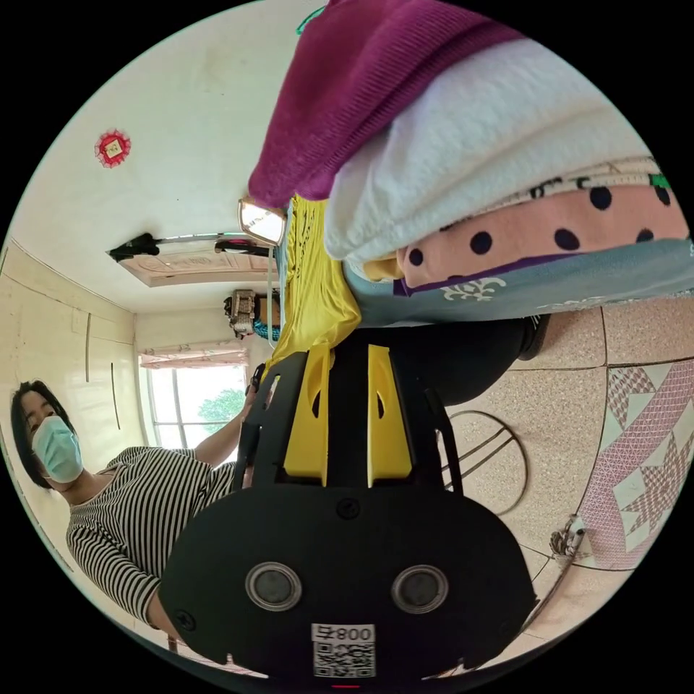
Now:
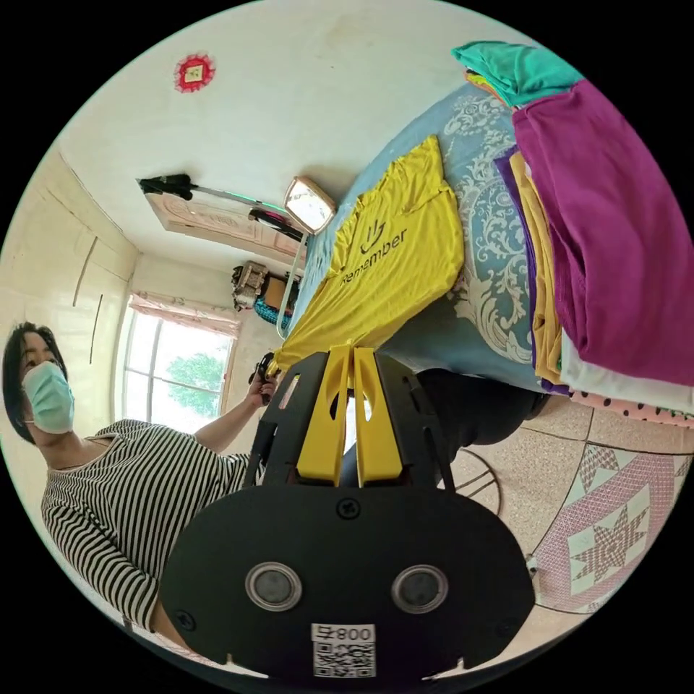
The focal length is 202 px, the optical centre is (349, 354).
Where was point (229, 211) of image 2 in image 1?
[198, 251]
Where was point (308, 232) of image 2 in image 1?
[272, 245]
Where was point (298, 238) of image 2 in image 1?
[267, 254]
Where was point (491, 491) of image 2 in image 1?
[512, 450]
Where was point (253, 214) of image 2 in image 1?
[219, 246]
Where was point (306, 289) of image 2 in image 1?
[282, 298]
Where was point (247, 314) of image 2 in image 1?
[251, 339]
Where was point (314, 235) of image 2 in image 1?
[278, 246]
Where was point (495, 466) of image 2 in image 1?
[509, 422]
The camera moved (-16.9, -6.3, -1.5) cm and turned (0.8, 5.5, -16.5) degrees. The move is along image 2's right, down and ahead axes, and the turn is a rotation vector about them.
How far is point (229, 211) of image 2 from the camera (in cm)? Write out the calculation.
Match in image 1: (198, 251)
Lens distortion: too large to triangulate
Depth ~ 146.5 cm
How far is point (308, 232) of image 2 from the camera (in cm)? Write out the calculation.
Match in image 1: (272, 245)
Lens distortion: too large to triangulate
Depth ~ 149.2 cm
